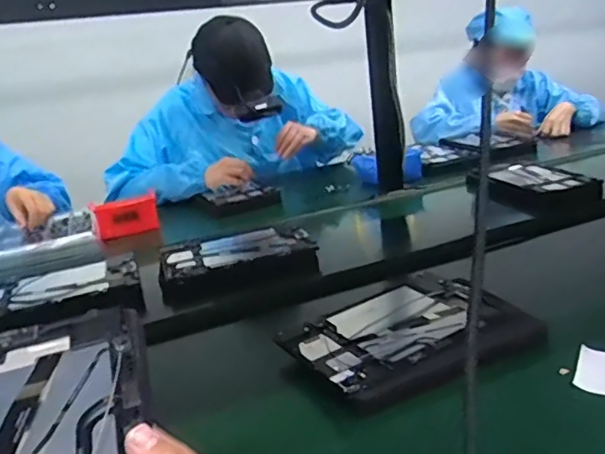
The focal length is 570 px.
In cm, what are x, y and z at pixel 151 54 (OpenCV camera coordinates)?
(-45.3, -52.0, 173.3)

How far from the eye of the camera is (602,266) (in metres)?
0.926

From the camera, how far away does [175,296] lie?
0.850 meters

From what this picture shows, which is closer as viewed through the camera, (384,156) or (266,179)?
(384,156)

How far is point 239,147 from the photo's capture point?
56.14 inches

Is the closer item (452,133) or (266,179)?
(266,179)

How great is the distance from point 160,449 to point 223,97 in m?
1.117

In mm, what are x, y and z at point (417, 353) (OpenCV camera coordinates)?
(119, 131, 582)

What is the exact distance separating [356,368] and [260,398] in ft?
0.398

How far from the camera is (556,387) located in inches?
20.23

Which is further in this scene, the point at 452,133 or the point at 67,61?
the point at 67,61

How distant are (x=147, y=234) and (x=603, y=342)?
863 mm

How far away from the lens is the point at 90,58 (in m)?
1.843

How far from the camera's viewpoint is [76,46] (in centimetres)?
182.9

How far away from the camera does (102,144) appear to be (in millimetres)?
2107

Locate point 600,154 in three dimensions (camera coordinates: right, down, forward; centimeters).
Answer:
(75.4, -18.3, 139.5)

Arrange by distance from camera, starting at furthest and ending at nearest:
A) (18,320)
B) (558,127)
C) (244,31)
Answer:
(558,127)
(244,31)
(18,320)

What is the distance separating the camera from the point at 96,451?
275 mm

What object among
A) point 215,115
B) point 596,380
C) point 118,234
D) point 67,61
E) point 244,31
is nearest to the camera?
point 596,380

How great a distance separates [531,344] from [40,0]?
825 mm

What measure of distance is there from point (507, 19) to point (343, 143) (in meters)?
0.598

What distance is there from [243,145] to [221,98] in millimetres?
159

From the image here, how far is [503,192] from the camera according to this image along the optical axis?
1.112 m
